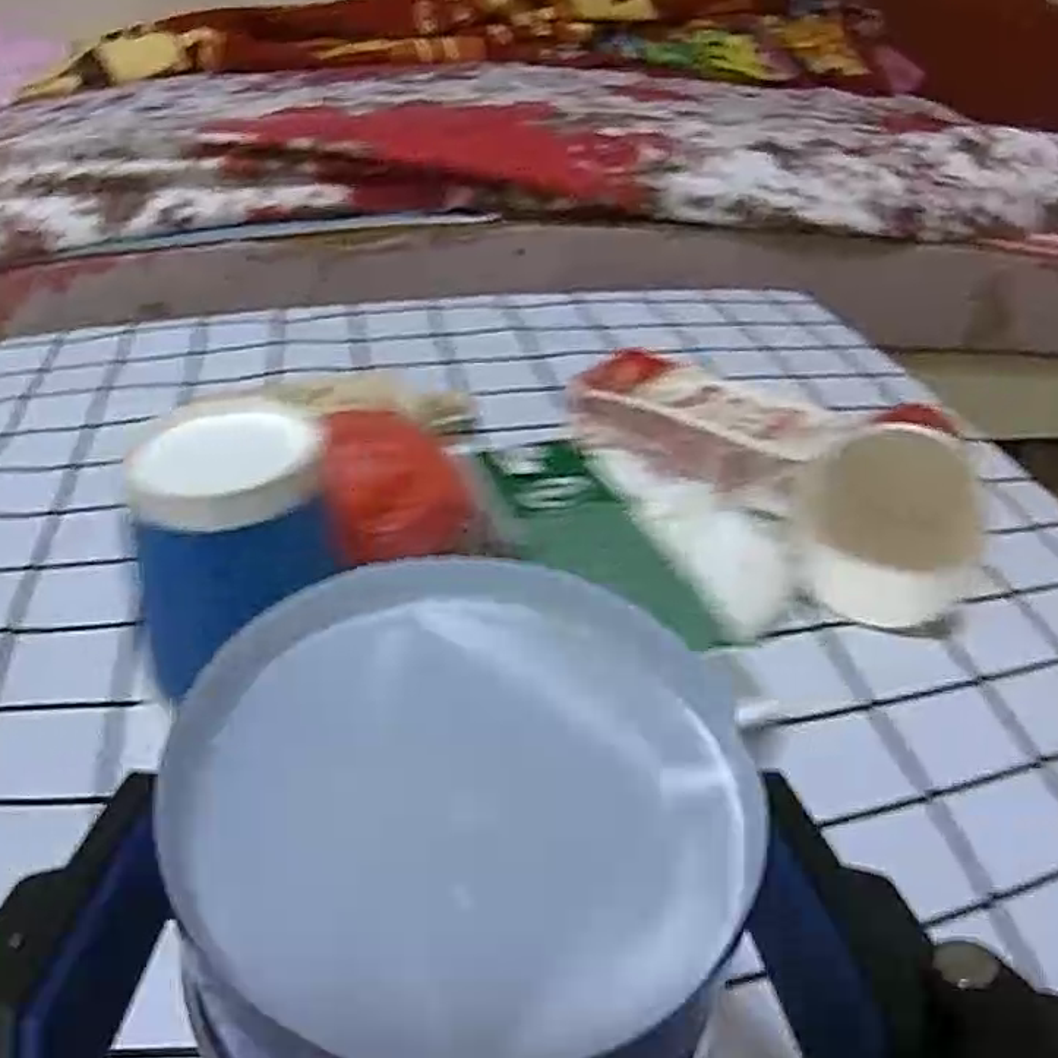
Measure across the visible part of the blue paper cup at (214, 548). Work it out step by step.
Actual size: about 5.0 cm
Endpoints: (136, 561), (333, 531)
Size in pixels = sqrt((333 - 136)^2 + (561 - 531)^2) = 199 px
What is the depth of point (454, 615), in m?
0.11
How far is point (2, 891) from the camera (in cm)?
20.0
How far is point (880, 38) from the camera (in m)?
1.24
